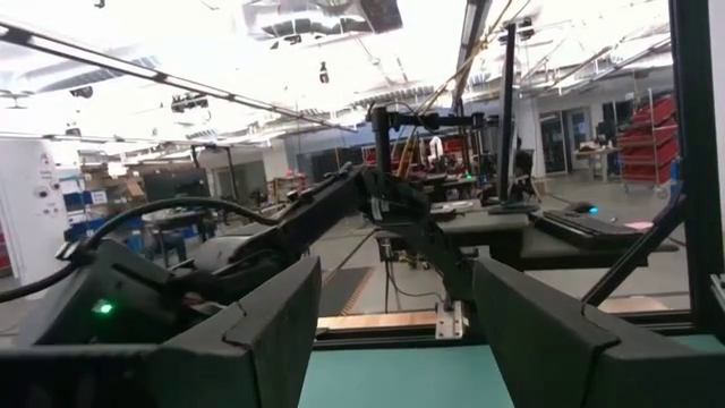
In the actual world, the spot at pixel (13, 197) is how far from the spot at pixel (619, 125)? Roughly 800 centimeters
In the actual world, the spot at pixel (154, 132) is how far from the spot at pixel (317, 88)? Roughly 253 centimeters
In the actual world, the spot at pixel (283, 343) is how far from the spot at pixel (529, 51)? Roughly 574 centimeters
depth of the spot at pixel (619, 125) Roughly 489 centimeters
